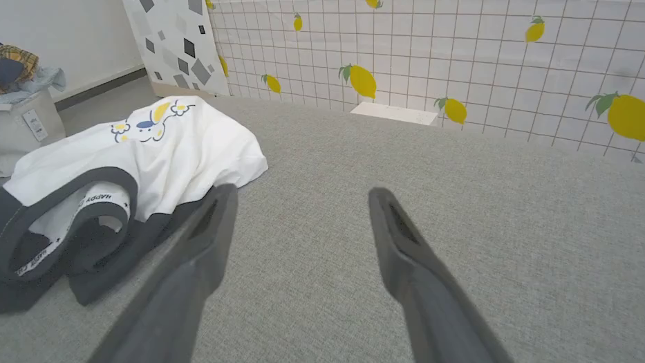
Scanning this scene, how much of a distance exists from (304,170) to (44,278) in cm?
23.1

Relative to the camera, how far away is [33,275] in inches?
8.89

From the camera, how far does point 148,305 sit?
0.06m

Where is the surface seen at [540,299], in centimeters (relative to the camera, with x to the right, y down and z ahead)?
(12.3, 6.6, 20.5)

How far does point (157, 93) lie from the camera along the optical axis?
161.8 centimetres

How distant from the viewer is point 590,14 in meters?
0.65

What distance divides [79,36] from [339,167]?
1.95 meters

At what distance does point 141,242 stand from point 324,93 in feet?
2.98

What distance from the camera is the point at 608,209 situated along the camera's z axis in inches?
10.39

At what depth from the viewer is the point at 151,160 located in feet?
0.89

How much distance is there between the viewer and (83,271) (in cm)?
22.7

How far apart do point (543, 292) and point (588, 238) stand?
0.214ft

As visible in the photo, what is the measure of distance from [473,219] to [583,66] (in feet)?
2.13

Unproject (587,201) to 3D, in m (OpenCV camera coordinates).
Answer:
(0.200, 0.015, 0.273)

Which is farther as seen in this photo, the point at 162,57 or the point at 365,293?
the point at 162,57

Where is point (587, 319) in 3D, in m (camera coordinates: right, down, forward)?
(0.141, 0.073, 0.193)

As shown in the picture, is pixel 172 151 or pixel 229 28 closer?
pixel 172 151

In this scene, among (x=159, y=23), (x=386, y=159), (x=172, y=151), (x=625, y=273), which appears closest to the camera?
(x=625, y=273)

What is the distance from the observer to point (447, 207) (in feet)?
0.90

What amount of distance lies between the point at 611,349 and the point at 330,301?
0.468 feet

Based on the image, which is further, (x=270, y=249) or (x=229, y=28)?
(x=229, y=28)

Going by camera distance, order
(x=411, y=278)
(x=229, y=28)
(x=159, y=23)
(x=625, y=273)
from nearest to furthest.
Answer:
(x=411, y=278) → (x=625, y=273) → (x=229, y=28) → (x=159, y=23)

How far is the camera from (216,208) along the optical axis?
0.308ft
